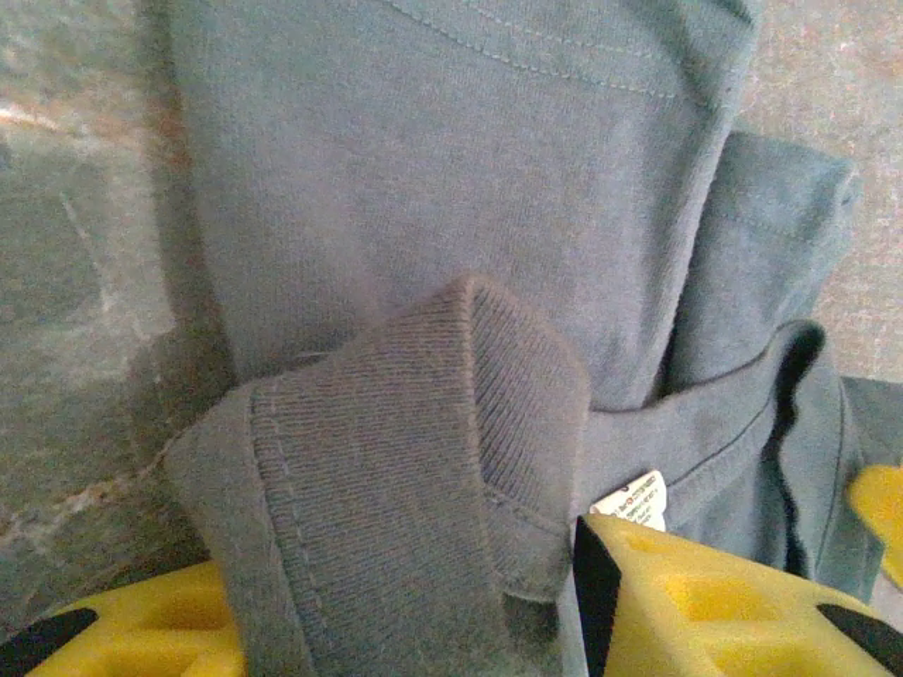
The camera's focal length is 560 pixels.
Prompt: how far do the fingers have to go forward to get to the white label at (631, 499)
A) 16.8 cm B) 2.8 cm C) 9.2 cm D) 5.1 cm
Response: B

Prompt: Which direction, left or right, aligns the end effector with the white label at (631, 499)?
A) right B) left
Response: A

